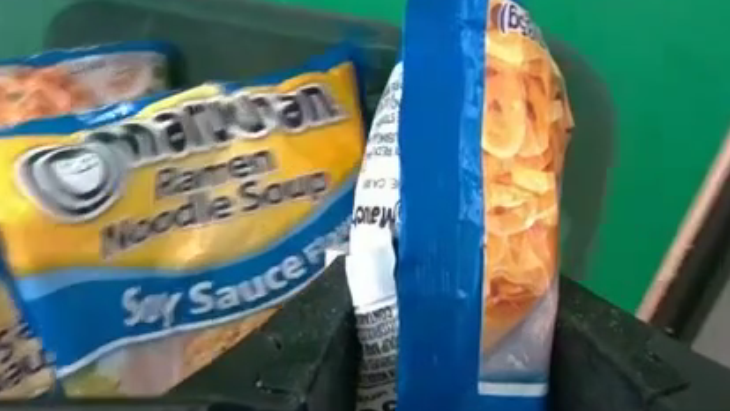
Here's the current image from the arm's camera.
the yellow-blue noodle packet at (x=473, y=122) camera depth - 8 centimetres
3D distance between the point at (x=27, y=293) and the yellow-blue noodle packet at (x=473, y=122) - 10 centimetres
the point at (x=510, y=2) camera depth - 9 centimetres
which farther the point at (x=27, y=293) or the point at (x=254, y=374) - the point at (x=27, y=293)
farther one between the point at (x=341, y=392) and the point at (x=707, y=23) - the point at (x=707, y=23)
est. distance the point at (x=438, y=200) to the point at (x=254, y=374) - 3 centimetres
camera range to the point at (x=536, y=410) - 8 centimetres
